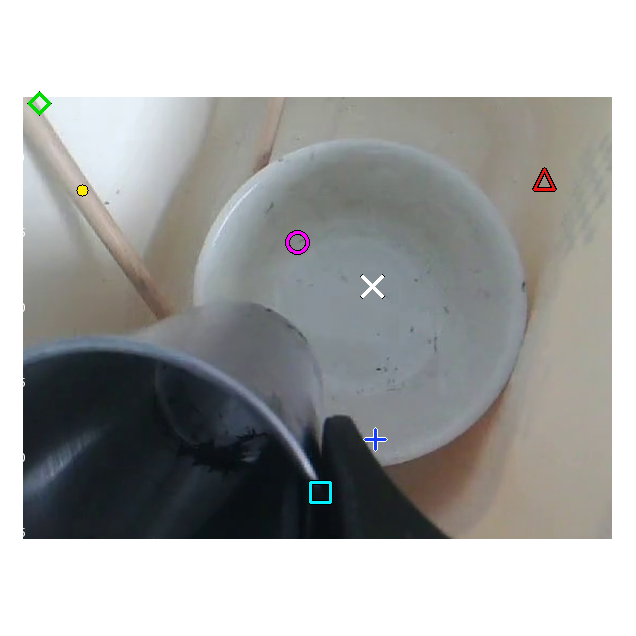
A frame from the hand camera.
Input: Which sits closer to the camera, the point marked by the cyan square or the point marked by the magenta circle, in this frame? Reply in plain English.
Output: The point marked by the cyan square is nearer.
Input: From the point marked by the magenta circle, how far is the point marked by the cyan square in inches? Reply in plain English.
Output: ~7.1 in
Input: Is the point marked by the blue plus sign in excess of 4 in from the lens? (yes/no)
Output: yes
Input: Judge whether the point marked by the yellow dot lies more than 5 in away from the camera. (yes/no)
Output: yes
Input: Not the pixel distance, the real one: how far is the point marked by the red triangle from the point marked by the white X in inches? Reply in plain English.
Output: My estimate is 3.7 in.
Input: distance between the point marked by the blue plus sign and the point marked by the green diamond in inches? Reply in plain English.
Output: Best guess: 6.6 in.
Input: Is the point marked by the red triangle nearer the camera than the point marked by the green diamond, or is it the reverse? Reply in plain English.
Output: The point marked by the green diamond, it seems.
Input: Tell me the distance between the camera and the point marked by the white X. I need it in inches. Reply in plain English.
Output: The depth is 10.4 in.
